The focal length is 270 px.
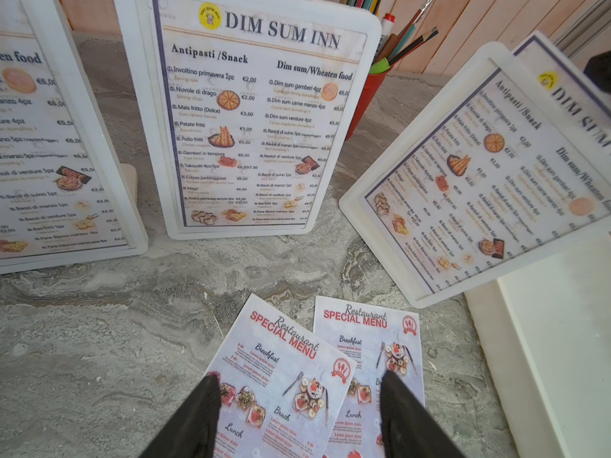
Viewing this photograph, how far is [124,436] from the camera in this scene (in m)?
0.23

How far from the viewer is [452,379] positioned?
330mm

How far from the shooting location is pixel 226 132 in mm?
219

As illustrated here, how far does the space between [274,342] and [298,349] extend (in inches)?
1.08

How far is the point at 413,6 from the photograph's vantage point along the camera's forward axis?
1.505ft

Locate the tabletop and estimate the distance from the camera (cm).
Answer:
(86, 338), 24.7 cm

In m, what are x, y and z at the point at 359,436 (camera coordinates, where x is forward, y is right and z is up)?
(0.280, 0.055, -0.199)

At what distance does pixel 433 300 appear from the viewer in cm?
32.4

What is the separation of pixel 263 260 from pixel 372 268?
0.14 meters

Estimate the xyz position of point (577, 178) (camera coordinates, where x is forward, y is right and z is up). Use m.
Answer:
(0.209, 0.204, 0.035)

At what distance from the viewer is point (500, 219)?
0.818ft

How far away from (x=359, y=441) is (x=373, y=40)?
33.8cm

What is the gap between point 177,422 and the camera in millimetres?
71

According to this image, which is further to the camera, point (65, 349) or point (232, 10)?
point (65, 349)

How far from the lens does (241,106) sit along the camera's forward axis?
20.5 cm

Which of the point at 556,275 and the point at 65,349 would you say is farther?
the point at 556,275

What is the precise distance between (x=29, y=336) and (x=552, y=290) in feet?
2.12

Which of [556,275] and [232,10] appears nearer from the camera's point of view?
[232,10]
